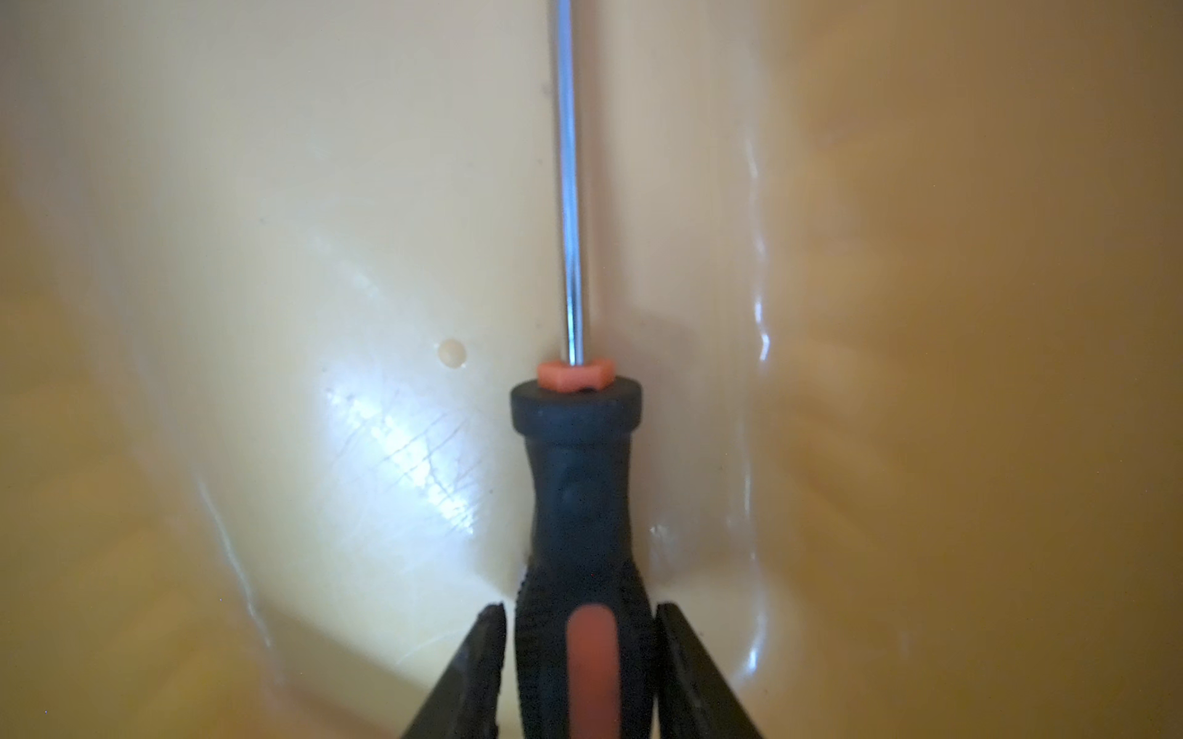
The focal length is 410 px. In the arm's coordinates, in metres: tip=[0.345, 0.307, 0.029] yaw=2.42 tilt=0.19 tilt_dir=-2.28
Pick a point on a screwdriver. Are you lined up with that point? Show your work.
Screwdriver: pixel (585, 632)
Going straight down, the gripper lands at: (577, 621)
Offset right in the picture ≈ 0.003 m
Offset up in the picture ≈ 0.008 m, ignoring height (the point only appears below the landing spot because of the viewpoint)
Picture right, in the arm's axes = (cos(yaw), sin(yaw)) = (cos(2.42), sin(2.42)) = (-0.751, 0.661)
Picture up, in the arm's axes = (-sin(yaw), cos(yaw)) = (-0.661, -0.751)
Move = offset right × picture right + offset up × picture up = 0.003 × (-0.751, 0.661) + 0.008 × (-0.661, -0.751) = (-0.008, -0.004) m
Target = tip + move = (0.345, 0.307) + (-0.008, -0.004) = (0.337, 0.303) m
Length of the move = √((-0.008)² + (-0.004)²) = 0.009 m
Lined up (within 0.02 m)? 0.009 < 0.02, so yes
